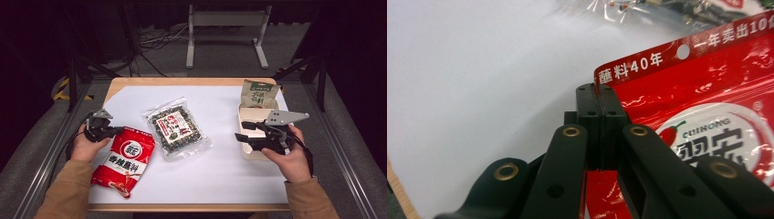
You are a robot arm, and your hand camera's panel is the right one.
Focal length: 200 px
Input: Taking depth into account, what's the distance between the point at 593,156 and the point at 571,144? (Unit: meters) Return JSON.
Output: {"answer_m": 0.022}
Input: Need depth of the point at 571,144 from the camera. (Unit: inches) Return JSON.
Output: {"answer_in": 2.8}
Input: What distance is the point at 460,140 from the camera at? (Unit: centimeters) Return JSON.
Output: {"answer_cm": 13.6}
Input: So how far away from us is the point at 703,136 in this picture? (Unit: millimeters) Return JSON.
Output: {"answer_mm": 107}
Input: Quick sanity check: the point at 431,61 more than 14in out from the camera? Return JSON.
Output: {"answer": false}
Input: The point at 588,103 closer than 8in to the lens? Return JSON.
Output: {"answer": true}
